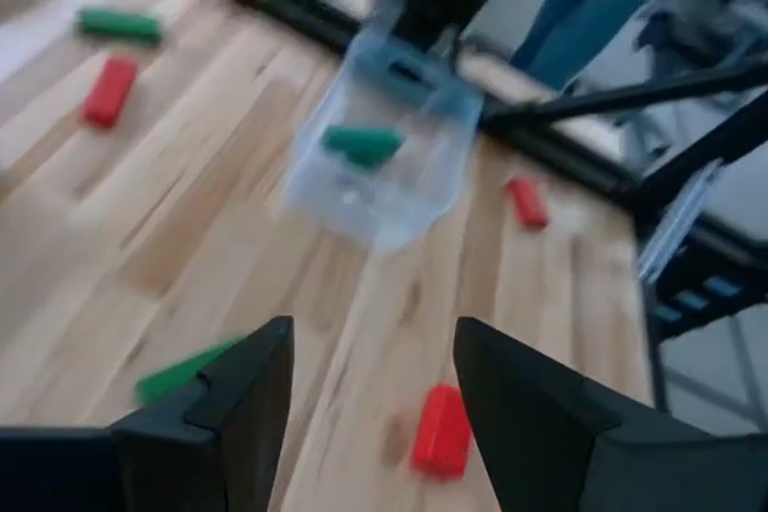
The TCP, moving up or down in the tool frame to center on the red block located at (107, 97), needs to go 53 millimeters up.
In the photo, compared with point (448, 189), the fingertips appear lower.
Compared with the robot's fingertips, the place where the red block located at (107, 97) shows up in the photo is higher.
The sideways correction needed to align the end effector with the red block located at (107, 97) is 209 millimeters left.
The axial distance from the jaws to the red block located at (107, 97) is 315 millimeters.
